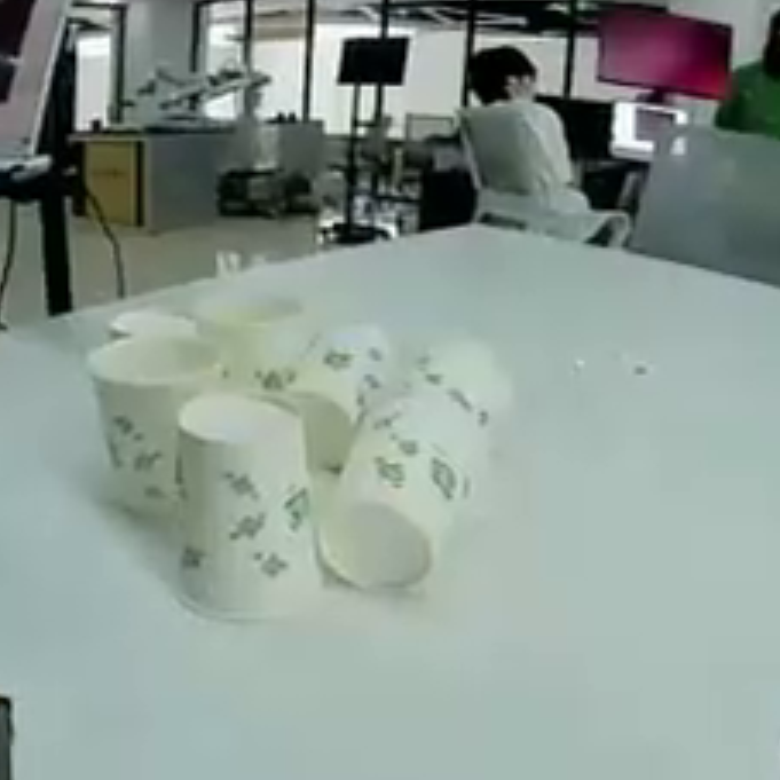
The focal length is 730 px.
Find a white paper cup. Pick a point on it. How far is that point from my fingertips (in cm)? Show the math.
Where the fingertips would meet: pixel (453, 661), depth ≈ 12.8 cm
White paper cup: pixel (414, 469), depth ≈ 32.3 cm
Forward = object depth − fingertip depth = 32.3 − 12.8 = 19.5 cm
Right of the fingertips ≈ -0.2 cm
Down from the fingertips ≈ -0.9 cm
Straight-line distance = √(forward² + right² + down²) = √(19.5² + (-0.2)² + (-0.9)²) = 19.5 cm
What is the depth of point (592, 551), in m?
0.364
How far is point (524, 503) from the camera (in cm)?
41.0
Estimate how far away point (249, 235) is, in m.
4.793
